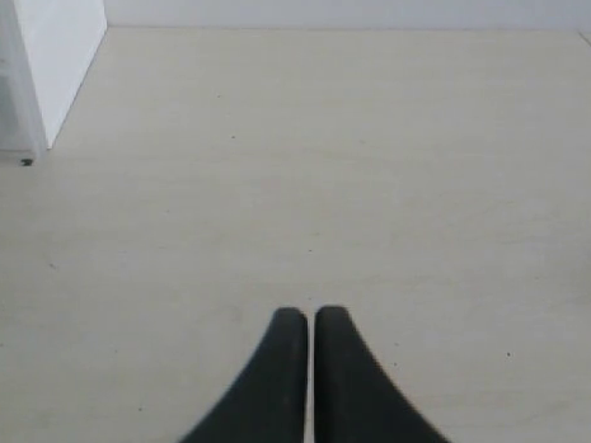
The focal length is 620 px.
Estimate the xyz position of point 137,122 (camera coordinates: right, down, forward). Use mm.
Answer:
(-126, -80, 504)

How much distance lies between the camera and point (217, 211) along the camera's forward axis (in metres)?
0.421

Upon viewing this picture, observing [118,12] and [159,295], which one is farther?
[118,12]

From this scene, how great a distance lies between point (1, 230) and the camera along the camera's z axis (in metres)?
0.403

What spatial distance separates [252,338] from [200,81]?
298 millimetres

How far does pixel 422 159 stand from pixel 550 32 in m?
0.310

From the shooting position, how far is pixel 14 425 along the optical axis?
29.9cm

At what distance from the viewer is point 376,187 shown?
1.459ft

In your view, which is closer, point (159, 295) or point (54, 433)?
point (54, 433)

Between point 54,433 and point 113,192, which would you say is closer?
point 54,433

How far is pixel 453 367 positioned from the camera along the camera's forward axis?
328 millimetres

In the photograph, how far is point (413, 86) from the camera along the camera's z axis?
0.564m

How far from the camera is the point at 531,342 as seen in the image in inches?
13.44

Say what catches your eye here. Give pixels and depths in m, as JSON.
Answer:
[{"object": "pale table", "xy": [448, 183], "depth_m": 0.451}]

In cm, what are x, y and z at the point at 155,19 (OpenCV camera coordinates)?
(-14.4, -20.9, 64.4)

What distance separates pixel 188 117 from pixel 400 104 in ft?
0.598

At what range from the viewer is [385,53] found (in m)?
0.617

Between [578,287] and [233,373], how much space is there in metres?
0.210
